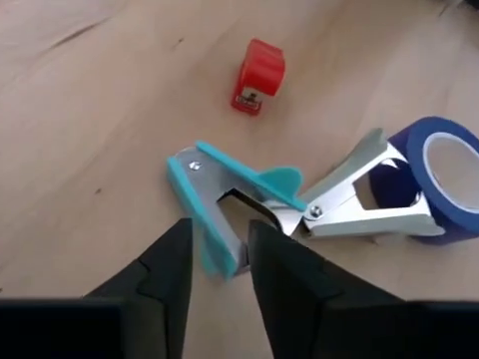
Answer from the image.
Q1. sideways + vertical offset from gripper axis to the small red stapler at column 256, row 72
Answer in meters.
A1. Go 0.019m to the right and 0.049m up.

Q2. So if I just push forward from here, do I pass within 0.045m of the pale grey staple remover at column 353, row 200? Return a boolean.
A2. False

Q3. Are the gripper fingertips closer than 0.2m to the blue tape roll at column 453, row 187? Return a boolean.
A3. True

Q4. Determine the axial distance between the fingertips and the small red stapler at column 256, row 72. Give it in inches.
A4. 2.5in.

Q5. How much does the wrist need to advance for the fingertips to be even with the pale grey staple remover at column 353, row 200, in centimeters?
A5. 3.0cm.

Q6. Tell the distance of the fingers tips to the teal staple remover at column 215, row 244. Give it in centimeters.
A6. Distance is 0.7cm.

